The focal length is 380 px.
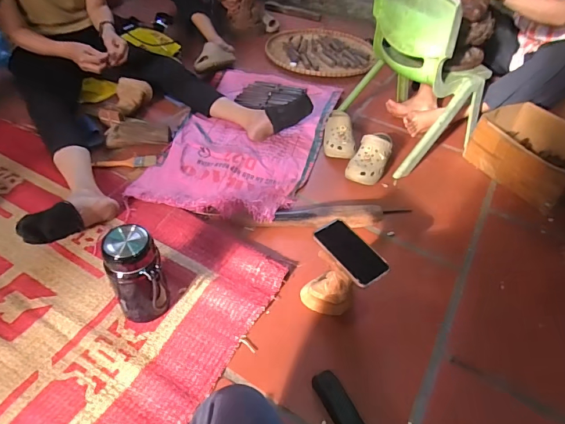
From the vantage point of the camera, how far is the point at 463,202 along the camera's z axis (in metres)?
1.087

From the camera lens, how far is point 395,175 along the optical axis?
3.753ft

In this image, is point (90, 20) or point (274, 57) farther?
point (274, 57)

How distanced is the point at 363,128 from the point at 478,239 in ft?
1.821

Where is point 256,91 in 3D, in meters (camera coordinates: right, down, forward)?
(-0.097, -0.446, 1.420)

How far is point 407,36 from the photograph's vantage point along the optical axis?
1.009 meters

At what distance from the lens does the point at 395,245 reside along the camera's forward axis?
0.952 m

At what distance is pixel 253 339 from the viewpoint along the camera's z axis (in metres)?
0.775

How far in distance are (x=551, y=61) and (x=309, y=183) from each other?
31.20 inches

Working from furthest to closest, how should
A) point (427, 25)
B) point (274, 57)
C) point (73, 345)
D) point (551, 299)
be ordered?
point (274, 57) > point (427, 25) > point (551, 299) > point (73, 345)

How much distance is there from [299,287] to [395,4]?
792 millimetres

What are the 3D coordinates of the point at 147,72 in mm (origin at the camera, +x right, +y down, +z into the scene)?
(-490, -506, 1389)

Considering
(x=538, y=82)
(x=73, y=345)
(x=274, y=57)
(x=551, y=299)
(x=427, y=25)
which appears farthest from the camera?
(x=274, y=57)

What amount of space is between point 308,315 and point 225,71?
1.035m

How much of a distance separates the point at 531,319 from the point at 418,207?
0.384m

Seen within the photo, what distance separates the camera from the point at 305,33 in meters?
1.796

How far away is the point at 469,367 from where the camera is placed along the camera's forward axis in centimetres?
76.2

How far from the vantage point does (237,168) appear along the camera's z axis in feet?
3.675

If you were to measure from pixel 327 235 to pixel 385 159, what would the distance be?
448 millimetres

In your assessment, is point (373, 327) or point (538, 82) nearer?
point (373, 327)

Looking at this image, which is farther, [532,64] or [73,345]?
[532,64]

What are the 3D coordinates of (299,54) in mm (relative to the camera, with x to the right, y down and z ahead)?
(72, -676, 1650)

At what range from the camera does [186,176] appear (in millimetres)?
1082
